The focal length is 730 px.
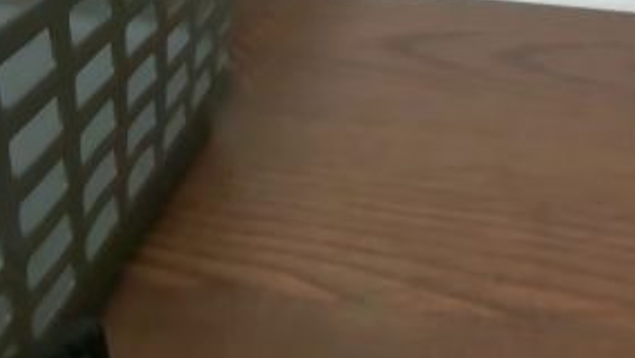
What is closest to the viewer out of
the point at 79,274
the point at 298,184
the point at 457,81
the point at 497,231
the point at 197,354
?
the point at 79,274

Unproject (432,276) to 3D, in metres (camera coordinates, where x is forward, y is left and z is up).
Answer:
(0.341, -0.055, -0.045)

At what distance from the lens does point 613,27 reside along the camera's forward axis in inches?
21.83

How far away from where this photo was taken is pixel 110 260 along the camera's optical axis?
32.5 cm

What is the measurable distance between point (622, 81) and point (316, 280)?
0.281m

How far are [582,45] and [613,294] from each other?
0.260 metres

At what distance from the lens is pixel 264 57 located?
51.3 centimetres

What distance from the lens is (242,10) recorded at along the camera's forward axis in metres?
0.575

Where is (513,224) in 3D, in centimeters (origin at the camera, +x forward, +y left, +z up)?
(36.9, -10.1, -2.4)

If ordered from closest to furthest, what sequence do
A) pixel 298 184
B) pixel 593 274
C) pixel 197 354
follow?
pixel 197 354 < pixel 593 274 < pixel 298 184

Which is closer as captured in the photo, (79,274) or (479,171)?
(79,274)

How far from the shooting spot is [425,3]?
1.924 feet

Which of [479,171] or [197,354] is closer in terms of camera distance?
[197,354]

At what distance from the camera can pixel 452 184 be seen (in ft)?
1.302

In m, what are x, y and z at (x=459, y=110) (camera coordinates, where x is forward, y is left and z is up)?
(0.456, -0.091, 0.044)

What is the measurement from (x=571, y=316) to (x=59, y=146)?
0.729ft

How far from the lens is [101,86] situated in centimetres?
26.5

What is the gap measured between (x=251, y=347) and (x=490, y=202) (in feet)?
0.492

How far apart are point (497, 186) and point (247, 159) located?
14.0 centimetres

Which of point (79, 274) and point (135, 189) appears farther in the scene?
point (135, 189)

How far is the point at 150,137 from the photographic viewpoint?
12.96 inches

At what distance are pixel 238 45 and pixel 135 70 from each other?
24.0cm

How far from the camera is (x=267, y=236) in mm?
366
